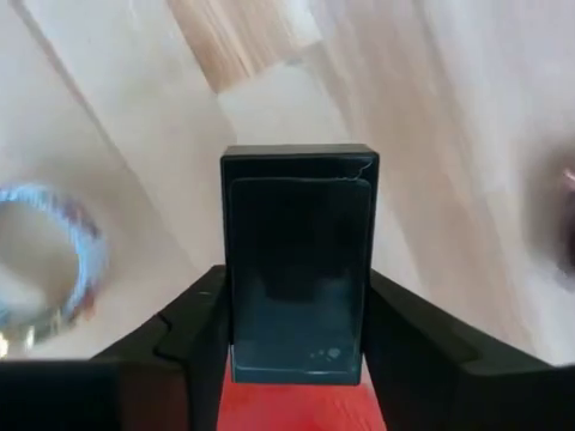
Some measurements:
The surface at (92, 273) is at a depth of 143 millimeters.
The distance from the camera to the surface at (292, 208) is 86 millimeters.
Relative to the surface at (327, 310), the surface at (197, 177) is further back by 60 millimeters.
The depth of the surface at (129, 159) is 149 millimeters.
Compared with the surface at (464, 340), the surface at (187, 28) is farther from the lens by 67 millimeters.
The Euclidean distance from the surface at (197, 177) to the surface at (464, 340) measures 115 millimeters.
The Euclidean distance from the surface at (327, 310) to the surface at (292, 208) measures 27 millimeters.
